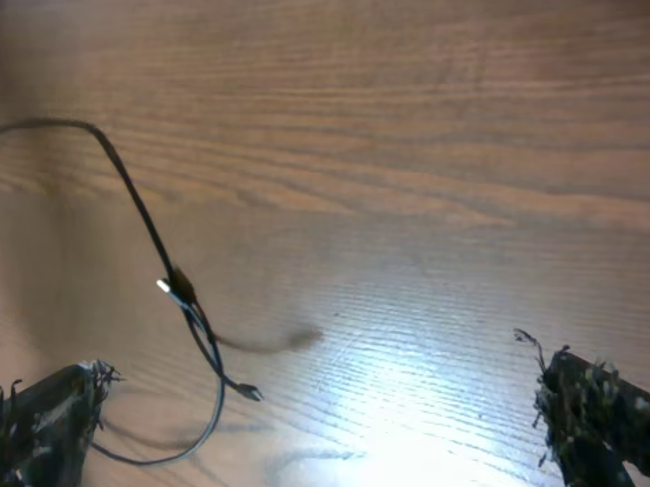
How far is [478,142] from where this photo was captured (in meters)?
0.290

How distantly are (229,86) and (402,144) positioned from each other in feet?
0.501

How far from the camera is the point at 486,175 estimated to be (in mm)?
290

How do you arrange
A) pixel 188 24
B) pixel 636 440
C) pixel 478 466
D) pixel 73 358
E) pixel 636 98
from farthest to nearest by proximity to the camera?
pixel 73 358, pixel 188 24, pixel 478 466, pixel 636 98, pixel 636 440

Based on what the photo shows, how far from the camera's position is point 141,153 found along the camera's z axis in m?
0.404

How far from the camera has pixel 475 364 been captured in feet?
0.983

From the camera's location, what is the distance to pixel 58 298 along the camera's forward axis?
1.517 ft

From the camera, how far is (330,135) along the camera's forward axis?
1.082ft

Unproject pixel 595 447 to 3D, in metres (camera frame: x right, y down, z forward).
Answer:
(0.046, 0.035, 0.078)

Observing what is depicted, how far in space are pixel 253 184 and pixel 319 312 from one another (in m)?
0.115

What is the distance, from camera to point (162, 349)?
409 mm

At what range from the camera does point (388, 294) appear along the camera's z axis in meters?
0.320

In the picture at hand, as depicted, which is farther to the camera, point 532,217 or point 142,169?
point 142,169

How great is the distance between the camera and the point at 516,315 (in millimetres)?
288

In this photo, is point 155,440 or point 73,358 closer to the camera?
point 155,440

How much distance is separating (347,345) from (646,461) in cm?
27.3

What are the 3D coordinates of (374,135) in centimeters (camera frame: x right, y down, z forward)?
(3.5, -7.6, 31.7)

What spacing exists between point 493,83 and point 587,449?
9.94 inches

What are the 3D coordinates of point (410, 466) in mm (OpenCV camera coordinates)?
(61, 159, 321)

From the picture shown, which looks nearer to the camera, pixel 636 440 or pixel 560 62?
pixel 636 440

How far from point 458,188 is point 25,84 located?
0.463 metres

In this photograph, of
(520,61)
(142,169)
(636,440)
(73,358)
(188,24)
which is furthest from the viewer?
(73,358)

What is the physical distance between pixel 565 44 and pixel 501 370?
0.203 metres
